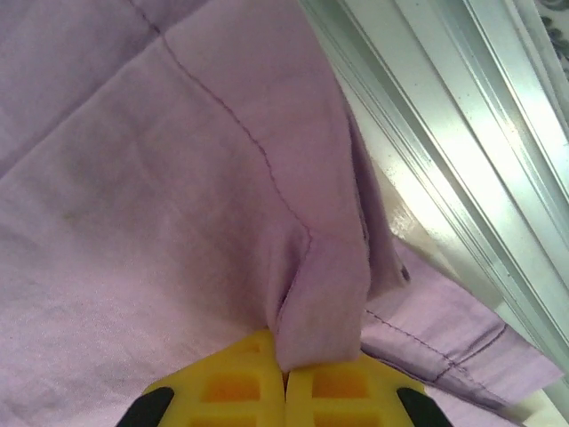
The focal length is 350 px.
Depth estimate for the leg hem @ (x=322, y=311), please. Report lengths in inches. Roughly 3.1 in
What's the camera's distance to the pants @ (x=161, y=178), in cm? Roughly 7.6 cm
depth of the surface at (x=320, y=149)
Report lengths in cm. Roughly 7.5 cm
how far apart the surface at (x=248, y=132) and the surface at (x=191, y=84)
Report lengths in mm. Roughly 15 mm
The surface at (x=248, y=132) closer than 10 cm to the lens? Yes
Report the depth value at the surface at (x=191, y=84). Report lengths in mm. Roughly 69 mm
